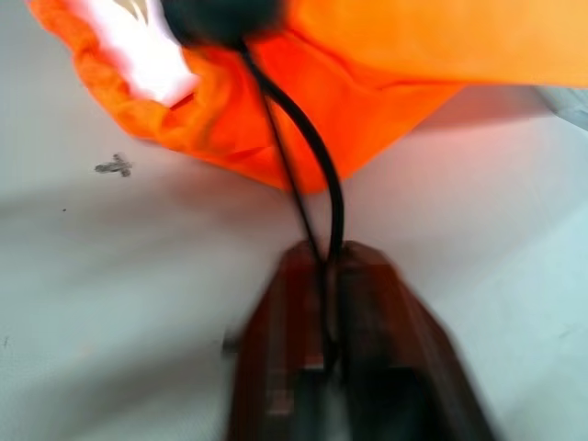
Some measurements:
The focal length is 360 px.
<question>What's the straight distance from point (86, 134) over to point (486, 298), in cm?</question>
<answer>About 13.0 cm</answer>
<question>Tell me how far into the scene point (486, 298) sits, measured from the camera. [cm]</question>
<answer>About 11.0 cm</answer>
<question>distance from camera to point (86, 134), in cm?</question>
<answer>About 10.7 cm</answer>
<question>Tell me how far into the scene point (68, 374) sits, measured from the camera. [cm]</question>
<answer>About 7.8 cm</answer>
